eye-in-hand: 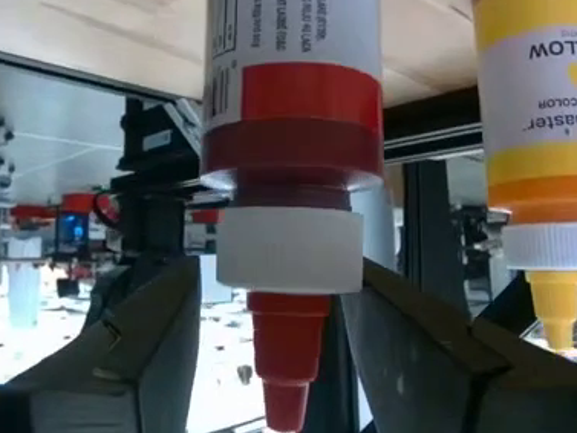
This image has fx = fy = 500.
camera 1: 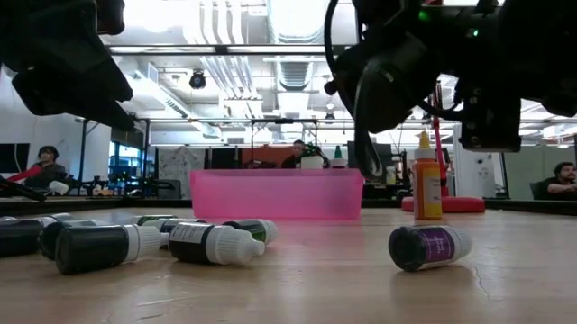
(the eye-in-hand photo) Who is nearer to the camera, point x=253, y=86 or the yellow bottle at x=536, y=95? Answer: Point x=253, y=86.
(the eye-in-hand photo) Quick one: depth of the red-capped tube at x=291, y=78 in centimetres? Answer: Around 9.0 cm.
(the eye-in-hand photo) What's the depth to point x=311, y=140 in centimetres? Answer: Close to 8.9 cm.
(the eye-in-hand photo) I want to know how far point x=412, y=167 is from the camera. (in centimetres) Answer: It's 33.1 cm away.
